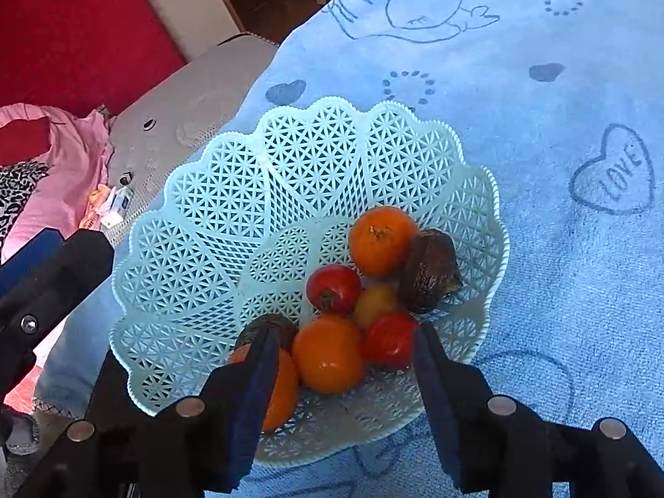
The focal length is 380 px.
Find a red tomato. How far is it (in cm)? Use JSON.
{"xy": [333, 290], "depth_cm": 19.2}
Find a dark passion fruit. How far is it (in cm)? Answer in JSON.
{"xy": [430, 275], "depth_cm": 16.1}
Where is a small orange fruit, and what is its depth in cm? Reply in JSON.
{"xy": [381, 236], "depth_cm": 19.6}
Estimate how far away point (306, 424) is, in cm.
15.1
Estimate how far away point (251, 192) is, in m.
0.264
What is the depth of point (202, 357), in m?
0.201
